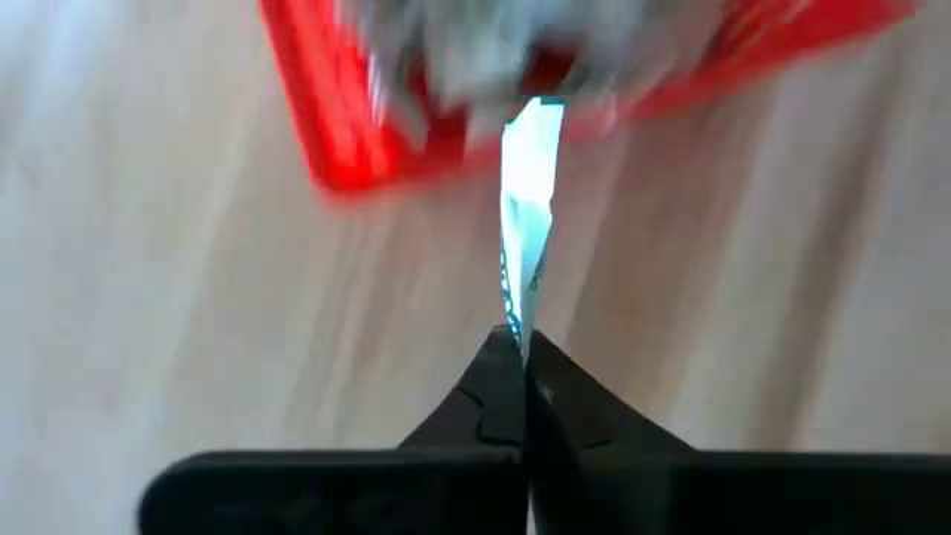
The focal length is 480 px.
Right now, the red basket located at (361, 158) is 7.6 centimeters from the gripper tips.
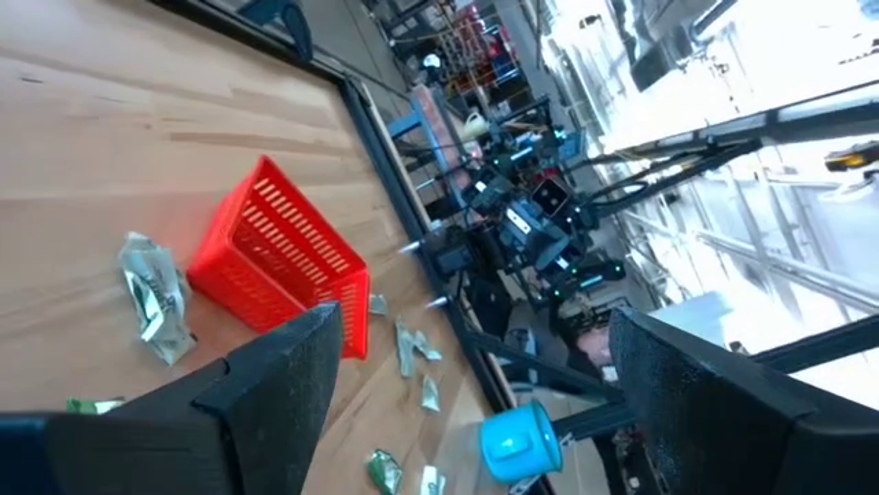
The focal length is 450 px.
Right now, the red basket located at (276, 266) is 33.7 centimeters from the gripper tips.
